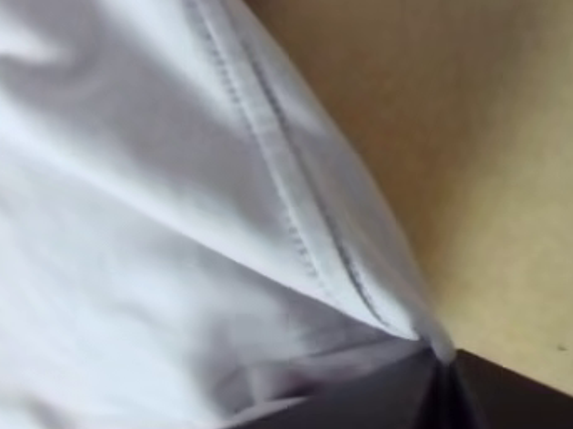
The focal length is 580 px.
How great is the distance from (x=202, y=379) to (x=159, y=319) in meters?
0.024

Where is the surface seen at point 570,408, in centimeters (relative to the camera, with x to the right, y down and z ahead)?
(3.4, 2.4, 6.2)

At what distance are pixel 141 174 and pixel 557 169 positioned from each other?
0.402 feet

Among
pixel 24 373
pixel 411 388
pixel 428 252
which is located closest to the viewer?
pixel 411 388

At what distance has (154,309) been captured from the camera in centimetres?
17.5

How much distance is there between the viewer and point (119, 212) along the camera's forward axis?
169 mm

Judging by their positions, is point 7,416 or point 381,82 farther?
point 7,416

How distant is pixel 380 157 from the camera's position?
6.47 inches

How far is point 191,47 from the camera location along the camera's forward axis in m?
0.149

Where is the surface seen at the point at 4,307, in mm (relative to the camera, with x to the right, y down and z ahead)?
(-103, 32, 186)

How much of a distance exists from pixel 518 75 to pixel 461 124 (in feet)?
0.073

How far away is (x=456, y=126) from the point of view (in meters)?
0.159

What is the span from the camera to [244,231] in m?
0.156

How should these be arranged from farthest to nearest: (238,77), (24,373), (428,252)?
(24,373) → (428,252) → (238,77)

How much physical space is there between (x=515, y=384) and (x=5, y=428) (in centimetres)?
20.7

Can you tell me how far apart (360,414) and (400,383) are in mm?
17

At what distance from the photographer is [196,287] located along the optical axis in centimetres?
17.1

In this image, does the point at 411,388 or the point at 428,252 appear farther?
the point at 428,252

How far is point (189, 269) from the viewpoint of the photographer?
0.170 meters

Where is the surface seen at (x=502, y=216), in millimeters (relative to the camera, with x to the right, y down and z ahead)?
(64, 1, 164)

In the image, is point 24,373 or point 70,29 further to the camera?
point 24,373

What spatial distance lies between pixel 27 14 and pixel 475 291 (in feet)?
0.540

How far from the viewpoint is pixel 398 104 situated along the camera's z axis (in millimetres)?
160
